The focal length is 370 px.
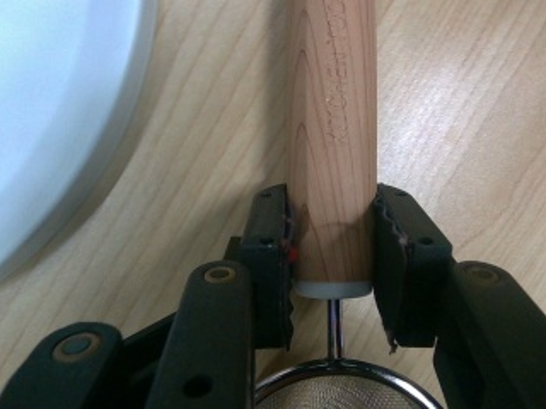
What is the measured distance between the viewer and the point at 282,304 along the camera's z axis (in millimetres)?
72

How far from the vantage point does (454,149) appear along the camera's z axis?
4.41 inches

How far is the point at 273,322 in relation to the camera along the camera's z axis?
7.2 cm

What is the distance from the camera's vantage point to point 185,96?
0.105 meters

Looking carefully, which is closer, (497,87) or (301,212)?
(301,212)

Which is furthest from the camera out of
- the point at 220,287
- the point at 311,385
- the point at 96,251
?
the point at 96,251

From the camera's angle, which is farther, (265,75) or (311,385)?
(265,75)

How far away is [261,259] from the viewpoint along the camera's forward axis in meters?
0.070

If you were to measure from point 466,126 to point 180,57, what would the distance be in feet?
0.290

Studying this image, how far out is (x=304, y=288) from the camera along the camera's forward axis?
0.270ft

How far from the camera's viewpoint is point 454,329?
0.063 m

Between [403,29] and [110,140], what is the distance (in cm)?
9.0

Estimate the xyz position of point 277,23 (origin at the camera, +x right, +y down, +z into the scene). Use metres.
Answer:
(0.001, -0.052, 0.105)

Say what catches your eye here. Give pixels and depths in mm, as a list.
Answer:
- wooden handle [335,128]: 76 mm

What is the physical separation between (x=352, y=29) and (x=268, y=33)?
3.4cm

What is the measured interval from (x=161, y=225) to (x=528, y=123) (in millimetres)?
118

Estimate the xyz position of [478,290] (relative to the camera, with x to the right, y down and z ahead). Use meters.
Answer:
(0.035, 0.015, 0.060)

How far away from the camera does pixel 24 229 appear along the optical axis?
3.69 inches
